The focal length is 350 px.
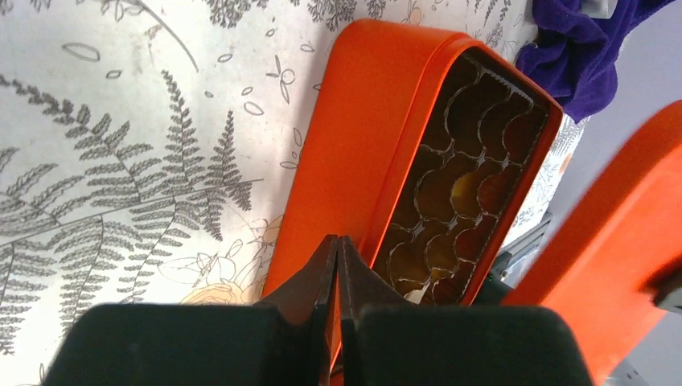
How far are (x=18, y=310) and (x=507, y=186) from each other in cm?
24.5

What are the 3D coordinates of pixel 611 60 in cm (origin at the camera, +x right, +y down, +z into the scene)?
(28.0, -14.2, 35.7)

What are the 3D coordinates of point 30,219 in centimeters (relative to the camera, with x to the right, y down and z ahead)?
(-9.8, 0.7, 10.8)

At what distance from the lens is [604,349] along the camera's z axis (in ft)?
0.675

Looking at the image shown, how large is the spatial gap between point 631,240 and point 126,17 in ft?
0.663

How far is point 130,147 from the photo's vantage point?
0.118 meters

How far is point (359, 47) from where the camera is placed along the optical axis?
146mm

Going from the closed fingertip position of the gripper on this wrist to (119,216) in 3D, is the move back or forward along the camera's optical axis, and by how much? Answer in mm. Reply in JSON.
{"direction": "back", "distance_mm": 24}

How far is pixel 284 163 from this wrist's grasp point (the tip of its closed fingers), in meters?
0.047

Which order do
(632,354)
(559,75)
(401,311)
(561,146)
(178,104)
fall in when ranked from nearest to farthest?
1. (401,311)
2. (178,104)
3. (559,75)
4. (561,146)
5. (632,354)

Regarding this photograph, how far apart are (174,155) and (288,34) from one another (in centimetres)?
6.6

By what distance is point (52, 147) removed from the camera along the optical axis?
0.104m

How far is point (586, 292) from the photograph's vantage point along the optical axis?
0.153 m

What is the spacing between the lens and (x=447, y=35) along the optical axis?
5.08 inches

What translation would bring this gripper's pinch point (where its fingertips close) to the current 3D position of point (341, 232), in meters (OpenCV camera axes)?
(0.002, -0.003, 0.004)

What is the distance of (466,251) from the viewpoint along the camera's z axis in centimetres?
23.3

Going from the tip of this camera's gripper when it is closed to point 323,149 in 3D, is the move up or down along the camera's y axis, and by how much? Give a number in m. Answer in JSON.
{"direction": "up", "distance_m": 0.041}

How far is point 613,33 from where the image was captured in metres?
0.318

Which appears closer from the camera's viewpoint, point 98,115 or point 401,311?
point 401,311

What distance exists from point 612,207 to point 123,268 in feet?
0.567

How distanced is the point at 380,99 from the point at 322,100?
34 millimetres

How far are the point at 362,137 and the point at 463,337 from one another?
0.119 m

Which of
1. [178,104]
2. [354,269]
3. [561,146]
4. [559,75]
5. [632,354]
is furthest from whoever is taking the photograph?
[632,354]

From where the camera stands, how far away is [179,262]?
152 mm

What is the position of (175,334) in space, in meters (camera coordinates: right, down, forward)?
(-0.015, 0.013, 0.032)

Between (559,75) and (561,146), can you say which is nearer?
(559,75)

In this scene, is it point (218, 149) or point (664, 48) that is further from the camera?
point (664, 48)
